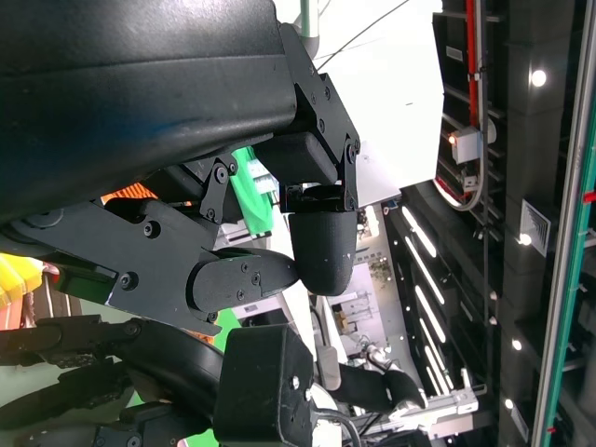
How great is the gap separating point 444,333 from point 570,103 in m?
4.116

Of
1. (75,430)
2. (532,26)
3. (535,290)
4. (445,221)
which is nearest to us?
(75,430)

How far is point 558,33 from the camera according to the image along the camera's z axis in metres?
3.041

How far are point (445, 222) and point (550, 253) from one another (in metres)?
2.105

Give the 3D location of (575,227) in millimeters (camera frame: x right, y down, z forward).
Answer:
(2339, 28, 3103)

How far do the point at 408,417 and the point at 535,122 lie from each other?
2.960m

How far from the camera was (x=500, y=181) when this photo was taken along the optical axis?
4.583 m

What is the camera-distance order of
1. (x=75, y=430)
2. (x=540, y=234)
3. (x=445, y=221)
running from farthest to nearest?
(x=445, y=221) > (x=540, y=234) > (x=75, y=430)

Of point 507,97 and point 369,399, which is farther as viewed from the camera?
point 507,97

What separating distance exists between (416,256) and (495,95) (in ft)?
9.552

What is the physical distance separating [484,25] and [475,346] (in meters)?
4.870

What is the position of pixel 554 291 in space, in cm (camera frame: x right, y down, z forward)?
(248.6, 66.2, 357.1)

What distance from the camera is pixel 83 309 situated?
0.381 meters

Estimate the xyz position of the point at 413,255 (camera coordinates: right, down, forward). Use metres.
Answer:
(1.866, 0.532, 6.201)

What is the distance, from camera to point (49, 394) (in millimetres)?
265

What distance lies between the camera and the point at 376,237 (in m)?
5.951

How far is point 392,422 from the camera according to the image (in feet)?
7.713

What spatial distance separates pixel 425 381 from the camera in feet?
19.615

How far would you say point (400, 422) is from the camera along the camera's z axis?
236.9cm

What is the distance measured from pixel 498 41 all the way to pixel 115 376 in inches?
179.29

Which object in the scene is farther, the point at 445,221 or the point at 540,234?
the point at 445,221

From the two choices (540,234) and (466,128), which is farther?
(466,128)

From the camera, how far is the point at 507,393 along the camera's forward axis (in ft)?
17.474
